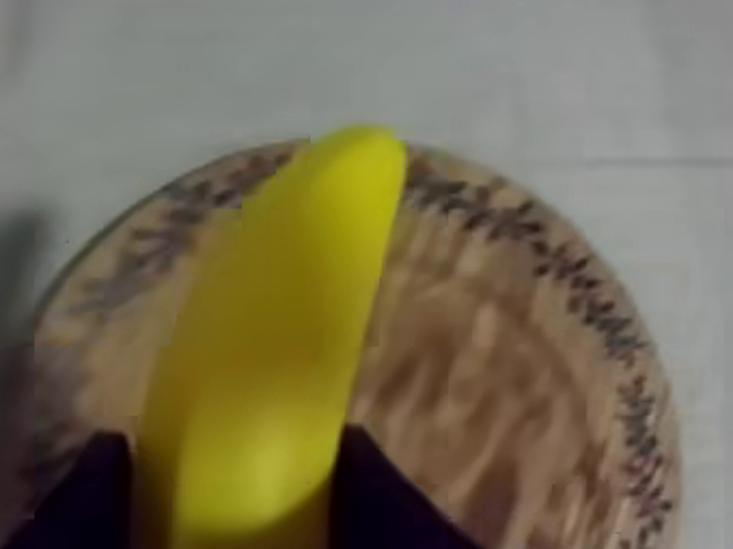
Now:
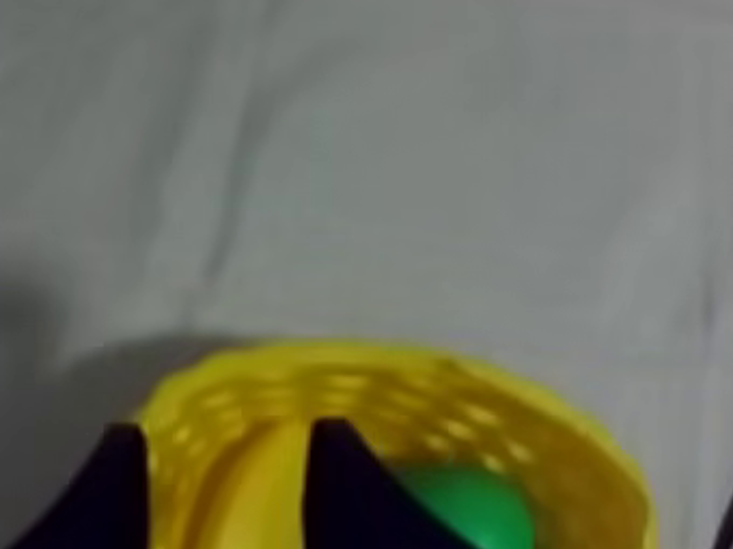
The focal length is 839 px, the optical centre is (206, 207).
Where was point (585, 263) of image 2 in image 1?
out of view
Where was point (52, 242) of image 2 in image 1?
out of view
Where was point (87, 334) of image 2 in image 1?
out of view
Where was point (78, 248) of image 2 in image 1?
out of view
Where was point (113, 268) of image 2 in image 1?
out of view
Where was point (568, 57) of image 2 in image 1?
out of view
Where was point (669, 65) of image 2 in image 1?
out of view
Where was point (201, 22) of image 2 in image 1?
out of view
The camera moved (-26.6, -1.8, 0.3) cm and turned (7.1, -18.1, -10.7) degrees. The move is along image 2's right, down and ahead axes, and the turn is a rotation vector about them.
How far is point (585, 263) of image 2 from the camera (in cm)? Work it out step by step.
Same point in image 1: out of view, so can't triangulate
Estimated depth ≈ 38.1 cm
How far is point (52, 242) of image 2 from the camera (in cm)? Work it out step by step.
Same point in image 1: out of view, so can't triangulate
Estimated depth ≈ 39.5 cm
